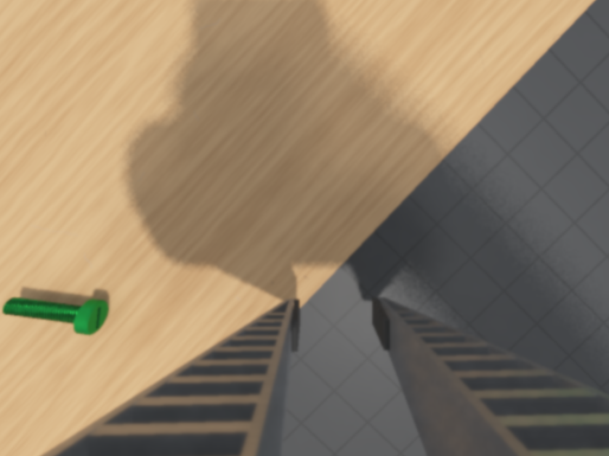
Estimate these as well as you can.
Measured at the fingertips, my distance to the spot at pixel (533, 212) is 10.6 centimetres.
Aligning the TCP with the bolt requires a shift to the left.
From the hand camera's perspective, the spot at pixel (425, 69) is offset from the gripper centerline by 11.0 centimetres up.
